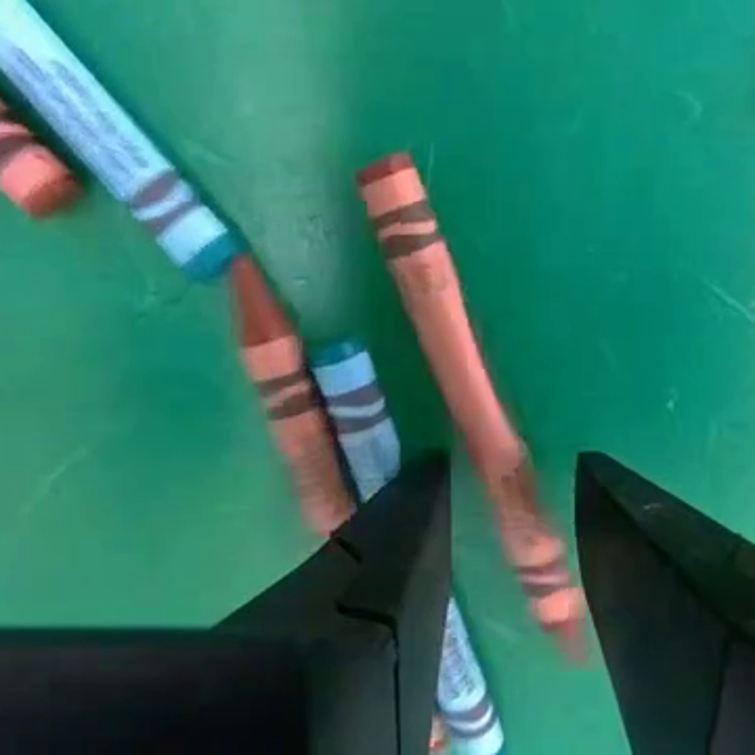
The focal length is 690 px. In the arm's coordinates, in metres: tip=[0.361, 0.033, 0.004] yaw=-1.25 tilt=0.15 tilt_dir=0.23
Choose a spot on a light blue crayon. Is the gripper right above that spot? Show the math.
Light blue crayon: pixel (357, 412)
Where the gripper would land: (525, 480)
Offset right in the picture ~ -0.026 m
Offset up in the picture ~ 0.014 m
Picture right, in the arm's axes = (cos(yaw), sin(yaw)) = (cos(-1.25), sin(-1.25)) = (0.315, -0.949)
Picture up, in the arm's axes = (-sin(yaw), cos(yaw)) = (0.949, 0.315)
Move = offset right * picture right + offset up * picture up = -0.026 * (0.315, -0.949) + 0.014 * (0.949, 0.315) = (0.005, 0.029) m
Target = tip + move = (0.361, 0.033) + (0.005, 0.029) = (0.366, 0.062) m
Distance to move = sqrt(0.005**2 + 0.029**2) = 0.029 m
Lined up (within 0.02 m)? 0.029 >= 0.02, so no
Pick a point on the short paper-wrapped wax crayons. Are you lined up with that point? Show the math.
Short paper-wrapped wax crayons: pixel (466, 399)
Where the gripper would land: (525, 480)
Offset right in the picture ~ -0.009 m
Offset up in the picture ~ 0.015 m
Picture right, in the arm's axes = (cos(yaw), sin(yaw)) = (cos(-1.25), sin(-1.25)) = (0.315, -0.949)
Picture up, in the arm's axes = (-sin(yaw), cos(yaw)) = (0.949, 0.315)
Move = offset right * picture right + offset up * picture up = -0.009 * (0.315, -0.949) + 0.015 * (0.949, 0.315) = (0.011, 0.013) m
Target = tip + move = (0.361, 0.033) + (0.011, 0.013) = (0.372, 0.046) m
Distance to move = sqrt(0.011**2 + 0.013**2) = 0.017 m
Lined up (within 0.02 m)? 0.017 < 0.02, so yes
